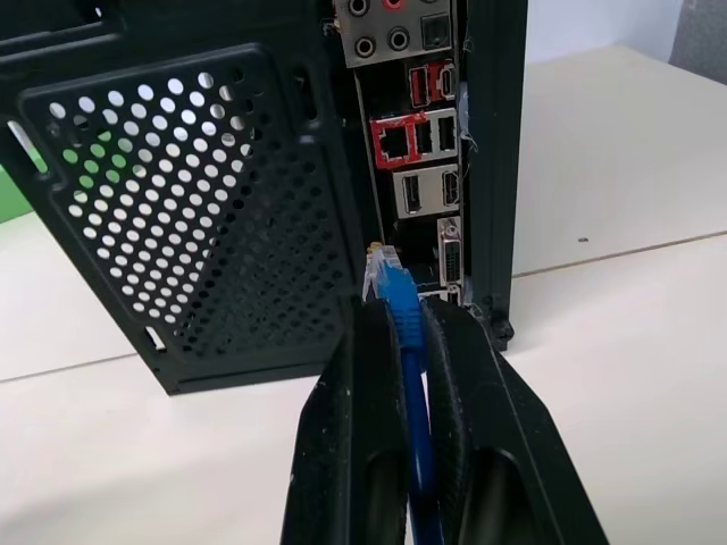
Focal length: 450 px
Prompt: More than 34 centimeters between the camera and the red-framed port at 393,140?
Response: No.

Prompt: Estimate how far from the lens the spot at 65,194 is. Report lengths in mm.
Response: 168 millimeters.

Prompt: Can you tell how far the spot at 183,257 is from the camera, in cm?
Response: 18.9 centimeters.

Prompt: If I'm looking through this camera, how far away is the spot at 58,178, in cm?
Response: 16.4 centimeters.

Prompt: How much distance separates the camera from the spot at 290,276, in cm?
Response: 19.7 centimeters.

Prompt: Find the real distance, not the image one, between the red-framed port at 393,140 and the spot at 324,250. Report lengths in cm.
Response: 5.5 centimeters.

